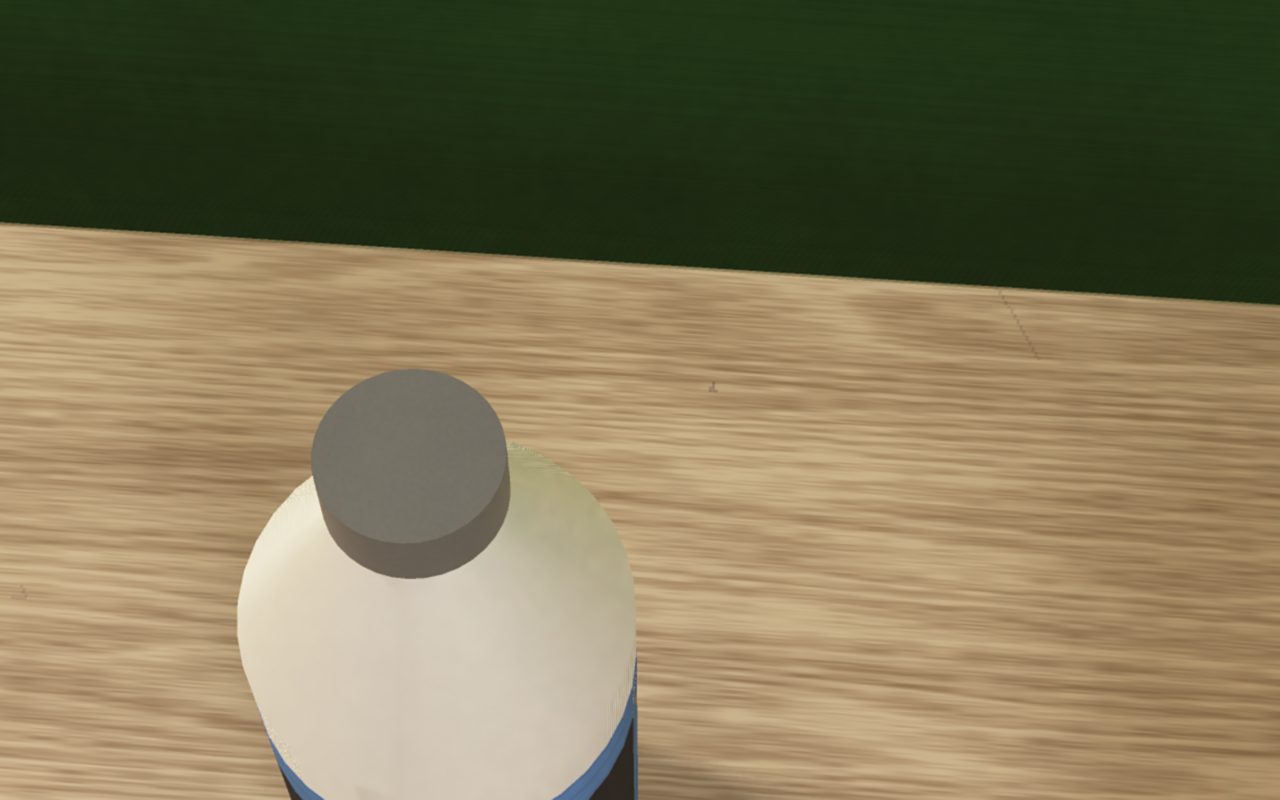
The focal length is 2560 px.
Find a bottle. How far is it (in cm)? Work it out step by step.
Location: (440, 612)
Edges: (242, 584), (633, 584)
Size in pixels = 633 - 242 = 391 px
Actual size ≈ 6.7 cm
Depth = focal length × actual size / size in pixels = 2560 × 6.7 / 391 = 43.9 cm
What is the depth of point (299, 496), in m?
0.442
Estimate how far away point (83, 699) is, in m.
0.577
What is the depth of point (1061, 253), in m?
0.951
